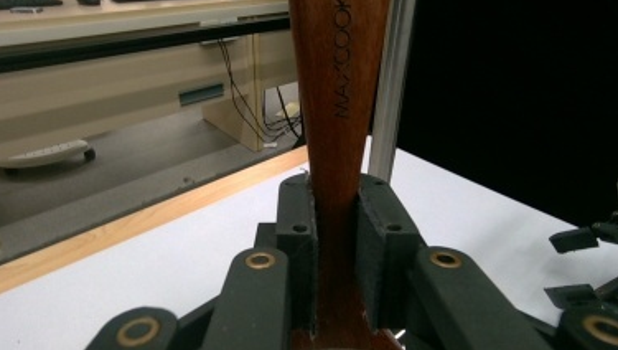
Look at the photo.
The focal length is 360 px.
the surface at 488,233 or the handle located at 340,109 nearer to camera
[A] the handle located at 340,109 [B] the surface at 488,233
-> [A]
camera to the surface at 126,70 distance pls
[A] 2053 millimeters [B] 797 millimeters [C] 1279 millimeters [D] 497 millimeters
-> [C]
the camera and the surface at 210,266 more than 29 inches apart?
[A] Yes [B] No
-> [B]
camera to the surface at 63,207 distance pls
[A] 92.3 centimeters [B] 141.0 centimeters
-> [B]
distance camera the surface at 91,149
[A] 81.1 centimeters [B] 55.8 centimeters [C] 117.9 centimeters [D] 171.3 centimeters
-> [D]
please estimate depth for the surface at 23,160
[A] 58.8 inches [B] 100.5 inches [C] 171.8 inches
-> [A]
